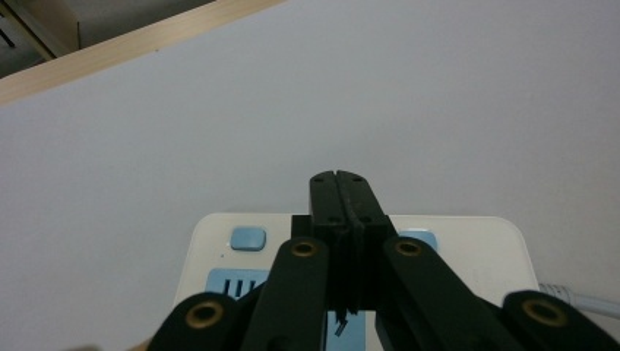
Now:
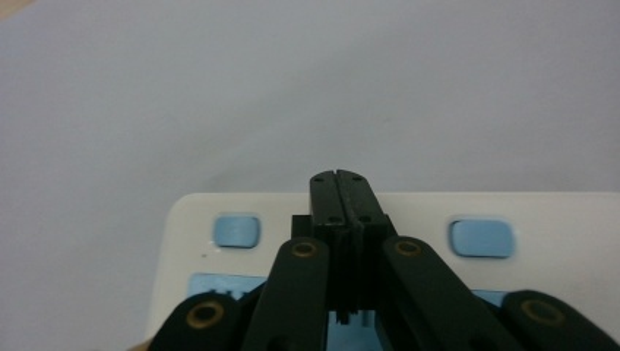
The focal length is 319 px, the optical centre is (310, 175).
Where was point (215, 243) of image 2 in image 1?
[231, 246]
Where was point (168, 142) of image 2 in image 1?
[189, 182]
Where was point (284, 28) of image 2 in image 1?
[286, 109]
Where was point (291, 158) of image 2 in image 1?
[287, 199]
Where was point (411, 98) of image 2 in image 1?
[376, 162]
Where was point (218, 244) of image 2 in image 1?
[233, 247]
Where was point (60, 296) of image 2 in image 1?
[76, 302]
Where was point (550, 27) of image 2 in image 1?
[467, 124]
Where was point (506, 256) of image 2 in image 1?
hidden
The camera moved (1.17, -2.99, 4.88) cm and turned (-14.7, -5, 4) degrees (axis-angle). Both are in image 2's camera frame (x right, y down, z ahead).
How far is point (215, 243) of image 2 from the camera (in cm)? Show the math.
In image 1: (231, 246)
Lens distortion: small
Corrected for the turn = (231, 246) rotated by (14.7, 5, -4) degrees = (264, 167)
Parallax in y = 167 - 243 = -76 px
Pixels from centre = 167 - 175 = -8 px
Depth = (focal length * move down - pixels from centre * move ahead) / parallax = (319 * (-2.99) - (-8) * 4.88) / (-76) = (-953.81 - (-39.04)) / (-76) = -914.77 / (-76) = 12.0 cm
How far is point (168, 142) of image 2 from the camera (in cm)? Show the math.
In image 1: (189, 182)
Lens distortion: small
Corrected for the turn = (189, 182) rotated by (14.7, 5, -4) degrees = (215, 107)
Parallax in x = 215 - 168 = 47 px
Pixels from centre = 215 - 310 = -95 px
Depth = (focal length * move right - pixels from centre * move ahead) / parallax = (319 * 1.17 - (-95) * 4.88) / 47 = (373.23 - (-463.6)) / 47 = 836.83 / 47 = 17.8 cm
